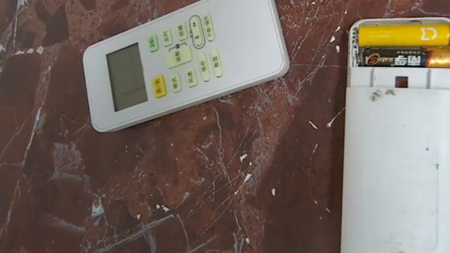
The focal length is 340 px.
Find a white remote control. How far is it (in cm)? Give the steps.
Position in the image: (208, 51)
Edge pixels: (167, 14), (197, 104)
Apparent size = sqrt((197 - 167)^2 + (104 - 14)^2) = 95 px
Actual size: about 5.6 cm
Distance from the camera = focal length * actual size / apparent size = 340 * 5.6 / 95 = 20.0 cm
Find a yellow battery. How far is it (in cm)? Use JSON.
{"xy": [402, 36], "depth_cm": 17.3}
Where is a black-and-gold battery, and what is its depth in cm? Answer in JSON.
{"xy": [378, 57], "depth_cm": 17.4}
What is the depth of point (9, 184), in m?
0.26
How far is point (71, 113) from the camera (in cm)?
24.6
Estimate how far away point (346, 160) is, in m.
0.17
